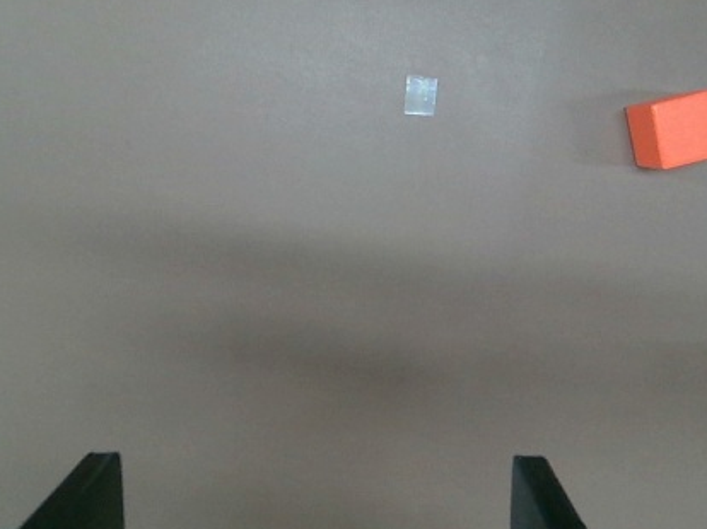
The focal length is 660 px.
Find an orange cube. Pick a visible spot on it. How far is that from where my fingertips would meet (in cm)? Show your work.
Where the fingertips would meet: pixel (319, 470), depth ~ 16.4 cm
Orange cube: pixel (675, 132), depth ~ 48.5 cm
Ahead = object depth - fingertip depth = 48.5 - 16.4 = 32.1 cm
Right of the fingertips ~ 24.2 cm
Down from the fingertips ~ -12.7 cm
Distance = sqrt(ahead**2 + right**2 + down**2) = sqrt(32.1**2 + 24.2**2 + (-12.7)**2) = 42.2 cm
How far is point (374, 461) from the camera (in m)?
0.567
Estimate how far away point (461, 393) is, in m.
0.559
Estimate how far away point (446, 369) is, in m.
0.556
